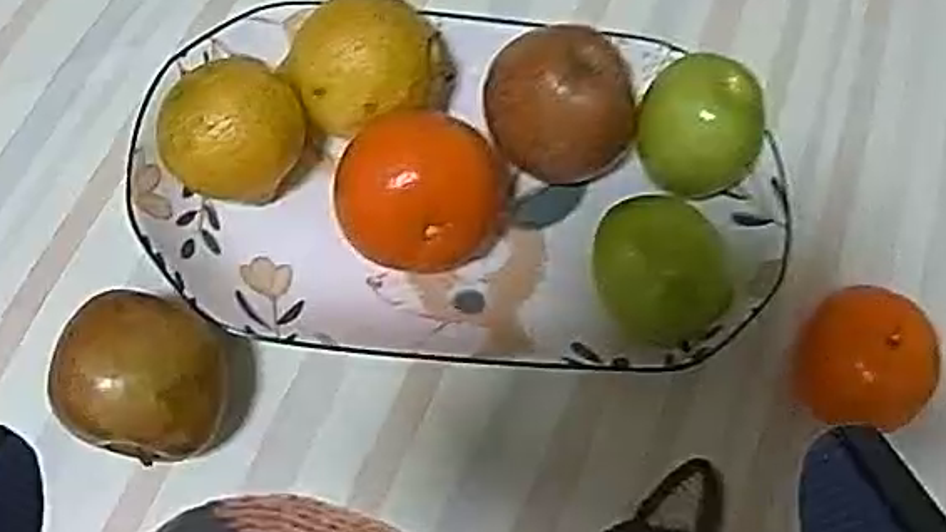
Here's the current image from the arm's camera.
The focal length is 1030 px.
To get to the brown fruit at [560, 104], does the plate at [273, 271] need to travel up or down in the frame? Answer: up
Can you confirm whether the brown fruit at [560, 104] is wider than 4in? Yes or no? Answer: no
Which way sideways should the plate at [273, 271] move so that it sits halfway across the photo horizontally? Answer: right
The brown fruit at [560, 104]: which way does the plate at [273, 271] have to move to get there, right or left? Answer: right
